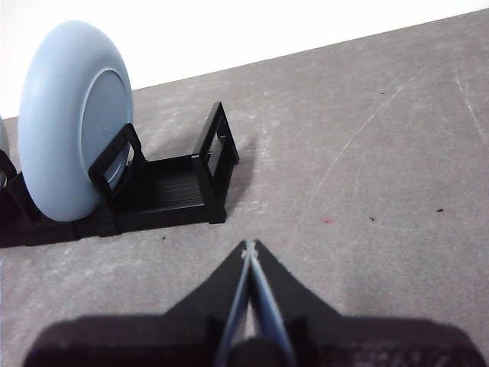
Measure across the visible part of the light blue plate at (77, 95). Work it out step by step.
True size: about 17.2 cm
Edges: (36, 205), (104, 35)
Size in pixels = sqrt((104 - 36)^2 + (205 - 35)^2) = 183 px
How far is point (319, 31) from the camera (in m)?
0.72
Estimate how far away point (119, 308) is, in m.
0.28
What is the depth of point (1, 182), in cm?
46.3
